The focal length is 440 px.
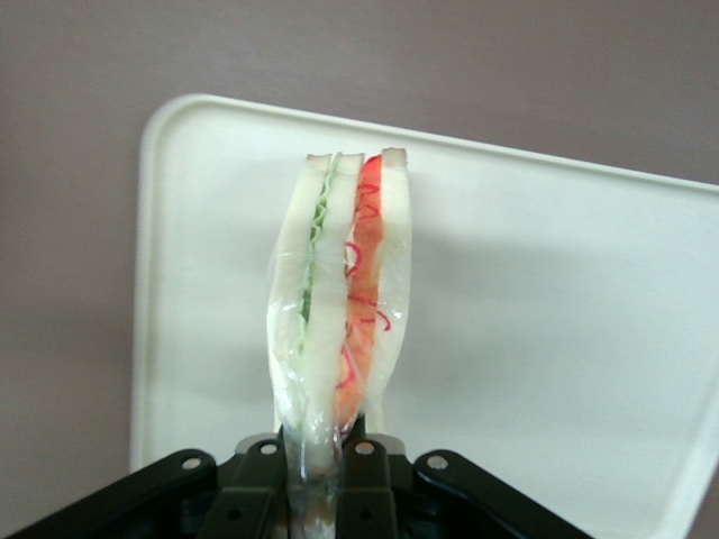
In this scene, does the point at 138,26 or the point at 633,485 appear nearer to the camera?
the point at 138,26

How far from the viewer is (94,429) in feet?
0.94

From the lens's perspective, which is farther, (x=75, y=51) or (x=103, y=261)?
(x=103, y=261)

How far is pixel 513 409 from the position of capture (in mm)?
285

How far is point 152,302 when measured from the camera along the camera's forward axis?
0.26 m

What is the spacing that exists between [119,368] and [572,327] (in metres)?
0.29

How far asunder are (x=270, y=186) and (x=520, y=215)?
145 millimetres

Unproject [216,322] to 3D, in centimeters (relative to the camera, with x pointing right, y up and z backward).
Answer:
(-9.0, -2.9, -26.7)

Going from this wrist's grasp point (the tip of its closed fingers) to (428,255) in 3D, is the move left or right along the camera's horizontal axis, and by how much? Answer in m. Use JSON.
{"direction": "right", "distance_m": 0.051}

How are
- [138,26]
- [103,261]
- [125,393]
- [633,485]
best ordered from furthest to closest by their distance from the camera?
[633,485]
[125,393]
[103,261]
[138,26]

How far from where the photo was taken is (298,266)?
14.5 cm

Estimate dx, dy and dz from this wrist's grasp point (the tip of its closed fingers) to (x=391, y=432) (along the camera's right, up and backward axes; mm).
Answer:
(31, -52, -125)

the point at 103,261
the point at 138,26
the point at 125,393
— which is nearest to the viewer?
the point at 138,26

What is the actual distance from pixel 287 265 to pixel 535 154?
16.8 cm

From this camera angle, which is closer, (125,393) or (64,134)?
(64,134)

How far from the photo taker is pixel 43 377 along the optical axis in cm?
27.7

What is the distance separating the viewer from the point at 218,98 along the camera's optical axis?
234 mm

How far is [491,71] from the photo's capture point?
232 mm

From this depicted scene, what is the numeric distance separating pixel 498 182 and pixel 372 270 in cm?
13.6

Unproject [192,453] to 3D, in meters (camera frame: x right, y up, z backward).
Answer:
(-0.044, -0.046, -0.113)

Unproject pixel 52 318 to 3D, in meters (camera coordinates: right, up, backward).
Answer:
(-0.191, -0.026, -0.266)

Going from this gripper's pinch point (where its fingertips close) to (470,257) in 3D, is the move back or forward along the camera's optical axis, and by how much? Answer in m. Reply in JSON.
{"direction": "forward", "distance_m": 0.094}

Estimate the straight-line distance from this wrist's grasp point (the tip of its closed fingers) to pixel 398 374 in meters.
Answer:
0.12

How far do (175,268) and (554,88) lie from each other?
0.24 meters

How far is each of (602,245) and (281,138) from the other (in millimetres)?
196

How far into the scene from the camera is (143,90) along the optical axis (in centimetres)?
23.4

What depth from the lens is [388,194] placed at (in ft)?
0.53
